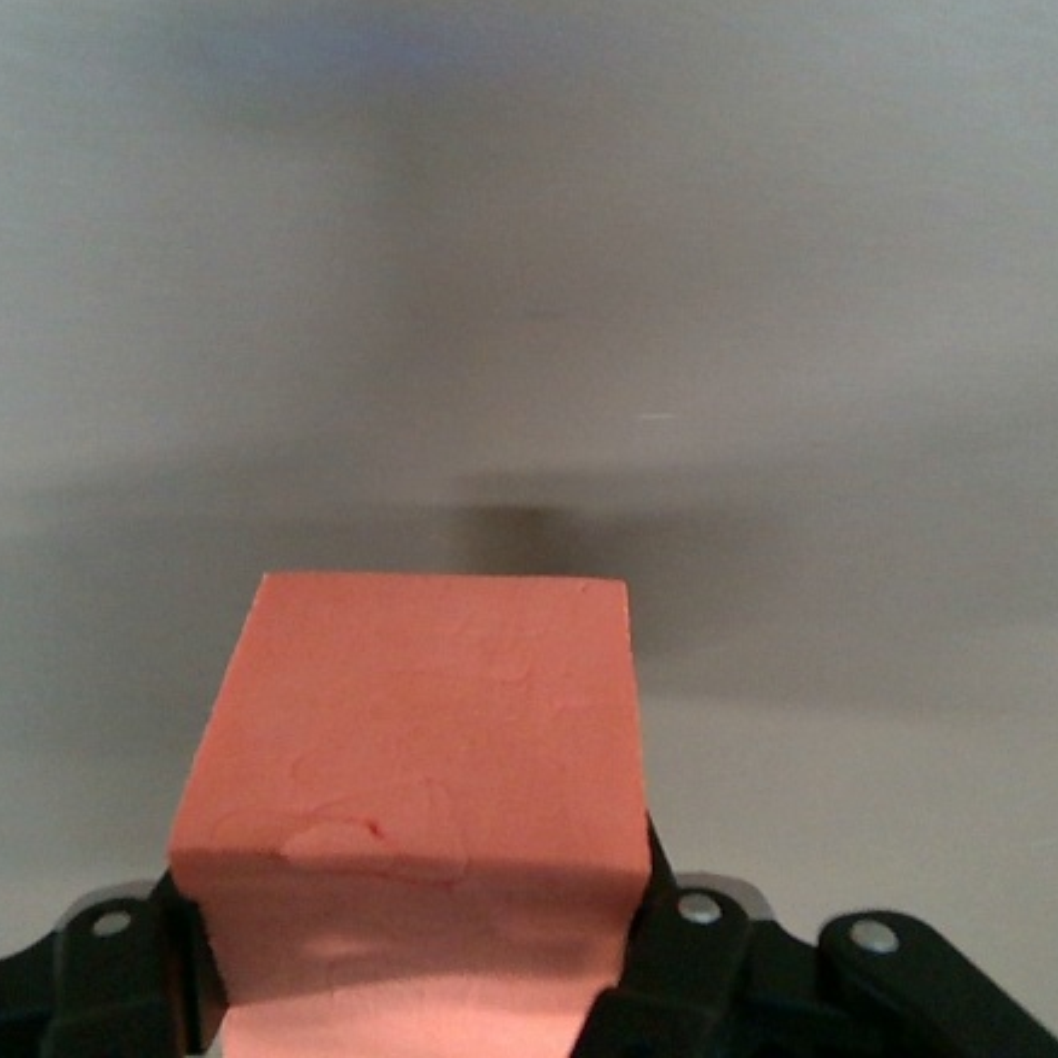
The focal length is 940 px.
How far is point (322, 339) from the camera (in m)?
0.17
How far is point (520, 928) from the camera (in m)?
0.12
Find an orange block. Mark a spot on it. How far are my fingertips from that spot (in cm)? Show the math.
Where the fingertips would meet: pixel (432, 822), depth ≈ 16.4 cm
Orange block: pixel (409, 841), depth ≈ 11.5 cm
Forward = object depth - fingertip depth = 11.5 - 16.4 = -4.9 cm
Right of the fingertips ≈ 0.0 cm
Down from the fingertips ≈ -1.5 cm
Straight-line distance = sqrt(forward^2 + right^2 + down^2) = sqrt((-4.9)^2 + 0.0^2 + (-1.5)^2) = 5.1 cm
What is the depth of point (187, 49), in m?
0.14
